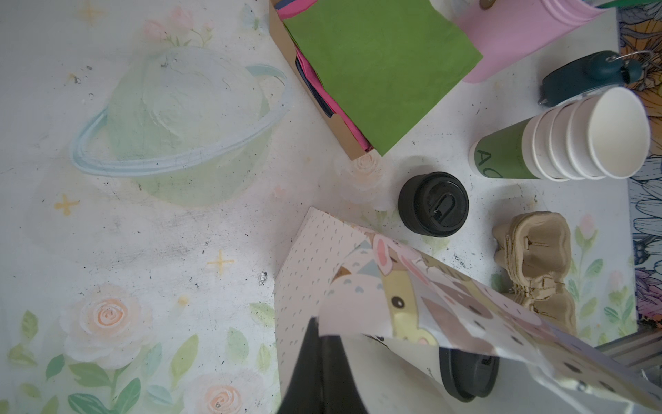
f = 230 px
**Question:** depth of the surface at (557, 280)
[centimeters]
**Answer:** 36.3 centimeters

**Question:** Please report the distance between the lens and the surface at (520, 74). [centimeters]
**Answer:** 41.5 centimeters

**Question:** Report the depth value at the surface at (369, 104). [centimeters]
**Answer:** 29.9 centimeters

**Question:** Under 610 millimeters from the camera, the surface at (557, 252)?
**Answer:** Yes

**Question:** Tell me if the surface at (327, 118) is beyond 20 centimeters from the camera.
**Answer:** Yes

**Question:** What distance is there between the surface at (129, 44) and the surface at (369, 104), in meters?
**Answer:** 0.308 meters

